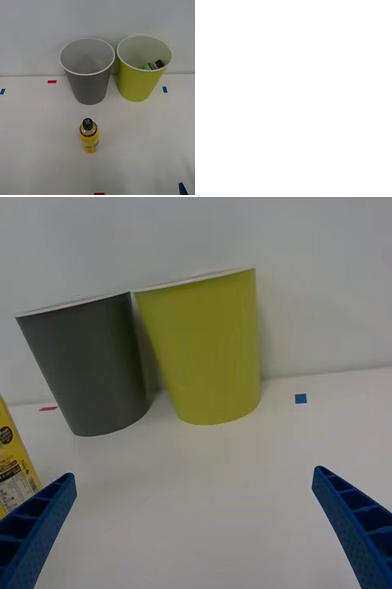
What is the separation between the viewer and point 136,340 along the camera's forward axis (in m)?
0.580

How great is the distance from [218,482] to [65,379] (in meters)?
0.305

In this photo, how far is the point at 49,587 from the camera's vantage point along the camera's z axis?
0.302 m

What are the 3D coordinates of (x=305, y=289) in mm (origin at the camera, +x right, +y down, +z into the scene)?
(201, -190, 584)

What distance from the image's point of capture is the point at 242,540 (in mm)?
311

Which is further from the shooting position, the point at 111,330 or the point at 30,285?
the point at 30,285

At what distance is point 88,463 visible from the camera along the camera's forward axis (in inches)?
19.39

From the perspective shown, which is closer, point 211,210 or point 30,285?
point 211,210

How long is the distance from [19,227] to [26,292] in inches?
5.00

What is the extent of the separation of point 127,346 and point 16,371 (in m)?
0.398

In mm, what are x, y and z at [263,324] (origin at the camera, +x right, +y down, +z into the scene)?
(132, -135, 626)

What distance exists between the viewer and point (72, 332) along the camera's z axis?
482mm

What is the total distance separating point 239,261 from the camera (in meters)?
0.581

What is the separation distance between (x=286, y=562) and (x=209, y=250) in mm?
512

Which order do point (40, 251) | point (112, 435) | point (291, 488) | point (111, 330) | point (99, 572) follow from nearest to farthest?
1. point (99, 572)
2. point (291, 488)
3. point (111, 330)
4. point (112, 435)
5. point (40, 251)

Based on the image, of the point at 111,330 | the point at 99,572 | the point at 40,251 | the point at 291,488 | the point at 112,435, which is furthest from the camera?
the point at 40,251

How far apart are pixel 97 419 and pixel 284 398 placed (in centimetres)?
33.3

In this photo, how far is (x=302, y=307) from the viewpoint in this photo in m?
0.598

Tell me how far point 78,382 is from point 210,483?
27.9 cm

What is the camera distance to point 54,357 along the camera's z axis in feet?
1.660

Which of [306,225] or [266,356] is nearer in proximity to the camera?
[306,225]

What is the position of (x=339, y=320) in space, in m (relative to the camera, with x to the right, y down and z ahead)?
(0.270, -0.136, 0.598)

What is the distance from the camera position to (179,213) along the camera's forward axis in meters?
0.563
